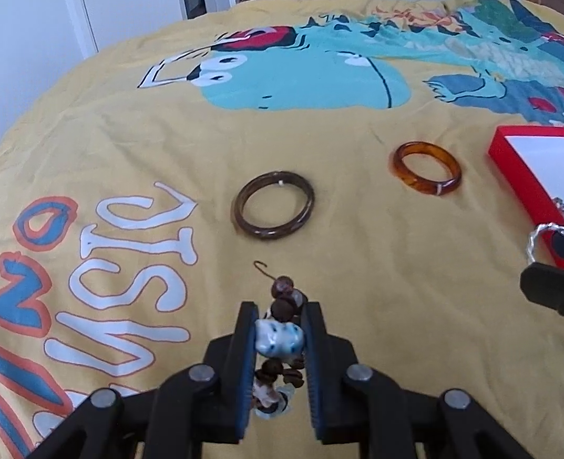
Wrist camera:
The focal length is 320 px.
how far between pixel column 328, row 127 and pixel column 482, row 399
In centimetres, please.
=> Around 31.4 cm
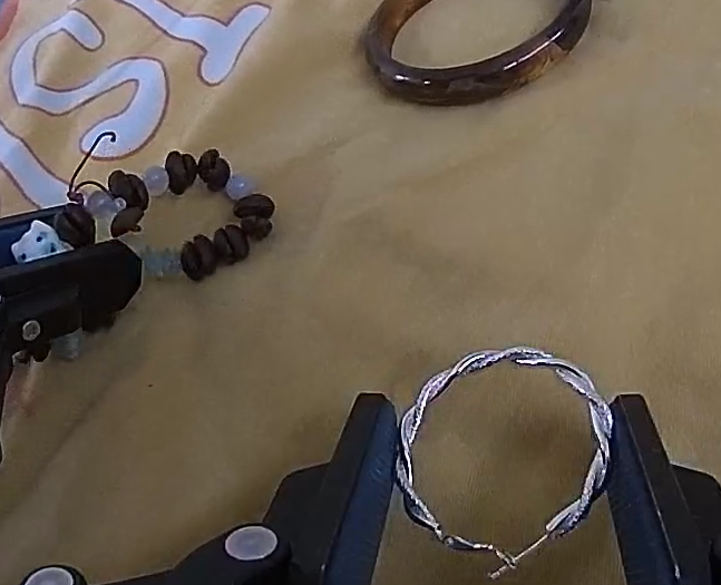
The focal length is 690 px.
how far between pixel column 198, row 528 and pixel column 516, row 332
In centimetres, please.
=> Around 8.2 cm
